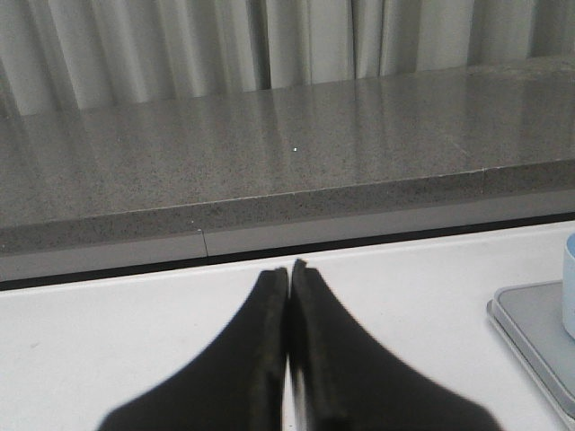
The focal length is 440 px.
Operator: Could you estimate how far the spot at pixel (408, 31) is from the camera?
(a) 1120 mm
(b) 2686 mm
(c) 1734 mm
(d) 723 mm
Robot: (a)
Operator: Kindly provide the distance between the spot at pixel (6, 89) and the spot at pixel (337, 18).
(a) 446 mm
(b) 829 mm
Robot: (b)
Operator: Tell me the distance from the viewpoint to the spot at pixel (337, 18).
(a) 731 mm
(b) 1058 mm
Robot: (b)
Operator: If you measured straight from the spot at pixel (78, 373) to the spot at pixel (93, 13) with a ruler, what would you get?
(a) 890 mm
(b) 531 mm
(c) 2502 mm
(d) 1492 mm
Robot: (a)
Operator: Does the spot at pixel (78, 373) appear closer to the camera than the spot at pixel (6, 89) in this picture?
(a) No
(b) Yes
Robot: (b)
